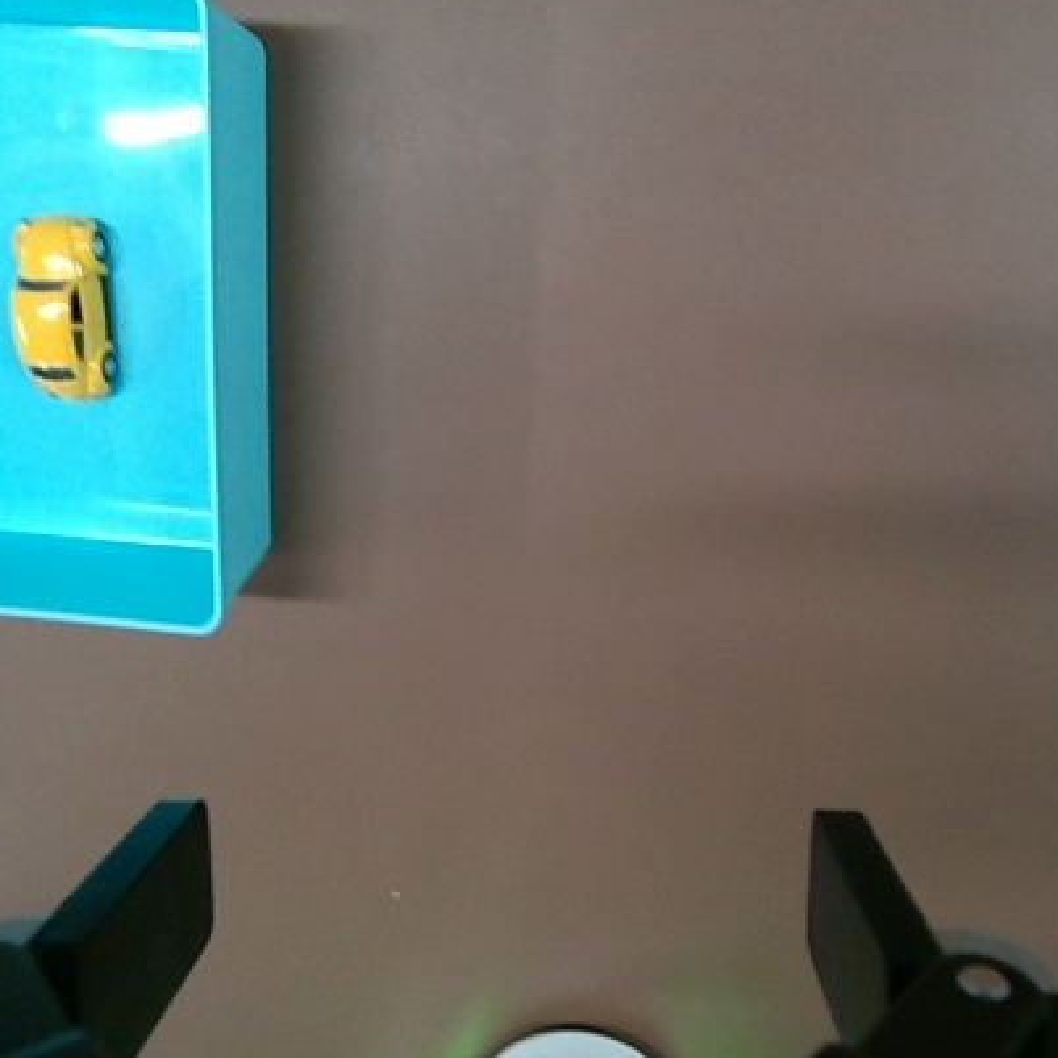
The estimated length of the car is 10 centimetres.
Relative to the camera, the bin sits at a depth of 55 centimetres.
